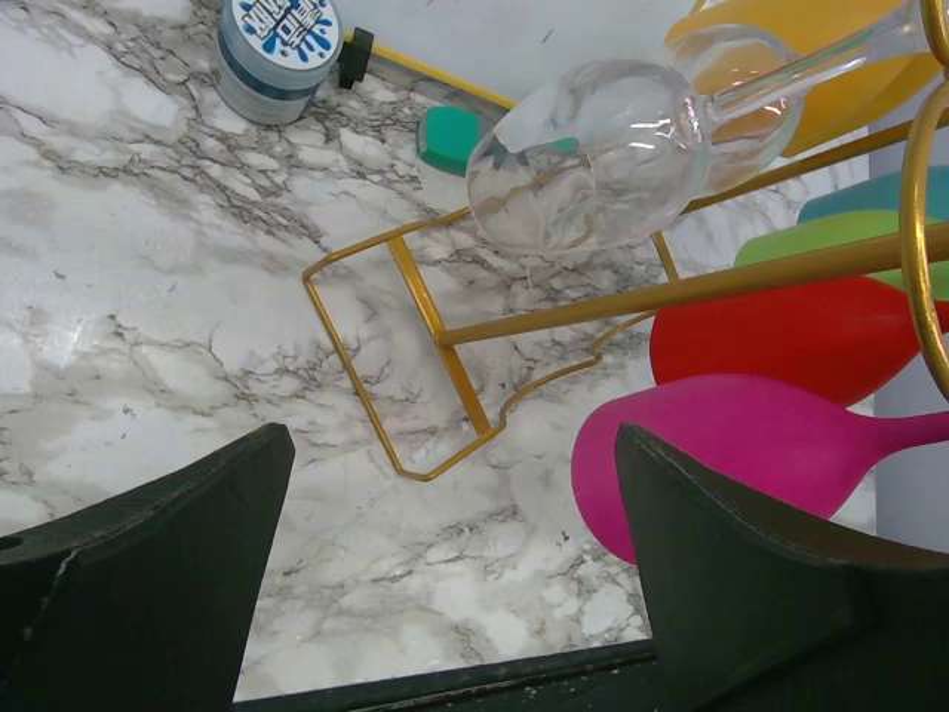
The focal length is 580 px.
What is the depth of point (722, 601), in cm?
8.5
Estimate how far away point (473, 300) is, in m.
0.45
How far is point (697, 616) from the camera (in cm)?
9.5
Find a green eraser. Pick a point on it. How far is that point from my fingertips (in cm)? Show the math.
Where the fingertips would meet: pixel (453, 437), depth ≈ 14.9 cm
Green eraser: pixel (450, 132), depth ≈ 43.0 cm
Ahead = object depth − fingertip depth = 43.0 − 14.9 = 28.1 cm
Right of the fingertips ≈ -1.5 cm
Down from the fingertips ≈ -19.0 cm
Distance = √(ahead² + right² + down²) = √(28.1² + (-1.5)² + (-19.0)²) = 34.0 cm
